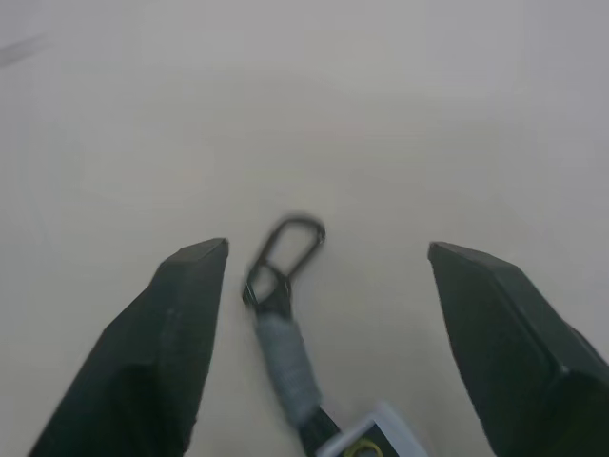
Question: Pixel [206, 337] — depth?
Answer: 0.080 m.

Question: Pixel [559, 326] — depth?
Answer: 0.061 m.

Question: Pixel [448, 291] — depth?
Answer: 0.089 m.

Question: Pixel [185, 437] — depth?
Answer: 0.071 m.

